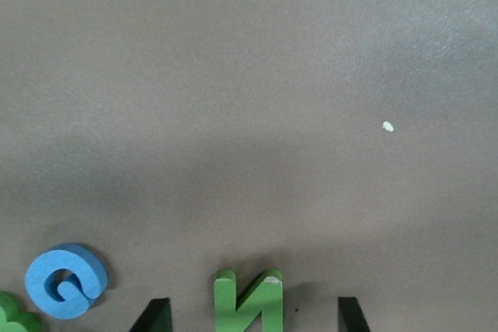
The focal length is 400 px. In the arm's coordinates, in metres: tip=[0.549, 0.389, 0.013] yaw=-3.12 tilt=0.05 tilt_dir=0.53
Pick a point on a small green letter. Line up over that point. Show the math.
Small green letter: at (263, 298)
Going straight down, the gripper lands at: (255, 304)
Error right in the image ≈ 0.003 m
Error up in the image ≈ 0.003 m
Image right, in the arm's axes = (cos(yaw), sin(yaw)) = (cos(-3.12), sin(-3.12)) = (-1.000, -0.022)
Image up, in the arm's axes = (-sin(yaw), cos(yaw)) = (0.022, -1.000)
Move = error right * image right + error up * image up = 0.003 * (-1.000, -0.022) + 0.003 * (0.022, -1.000) = (-0.003, -0.003) m
Target = tip + move = (0.549, 0.389) + (-0.003, -0.003) = (0.546, 0.386) m
Distance to move = sqrt((-0.003)^2 + (-0.003)^2) = 0.004 m
Lined up to begin with (within 0.02 m)? 0.004 < 0.02, so yes
